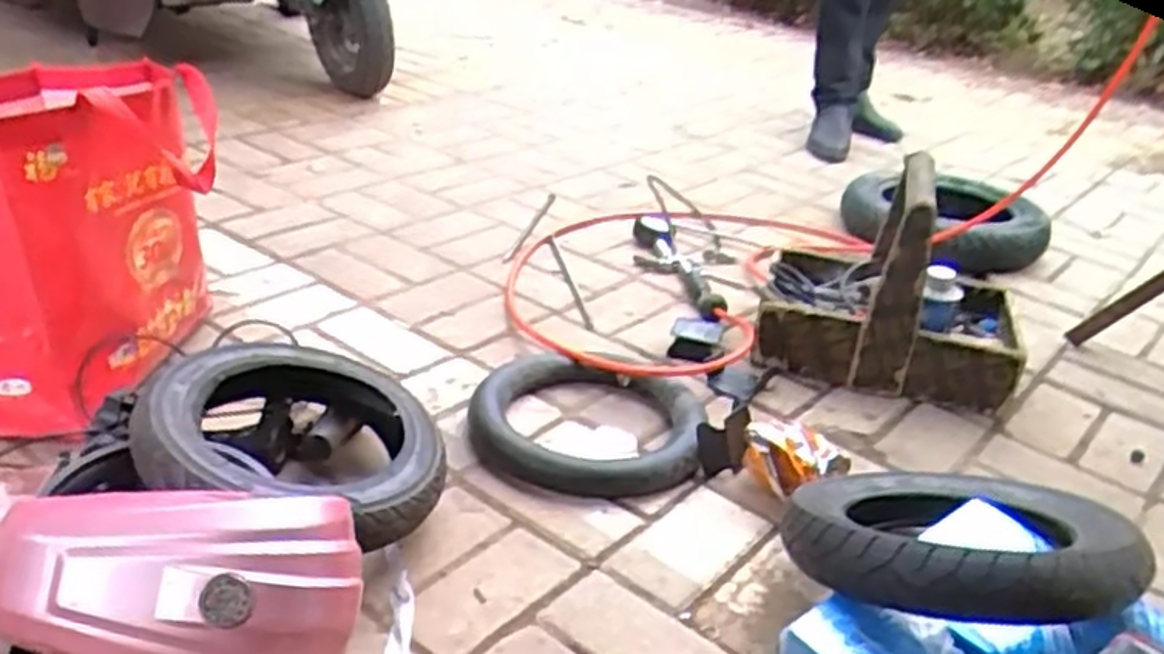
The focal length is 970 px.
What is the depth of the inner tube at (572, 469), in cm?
116.2
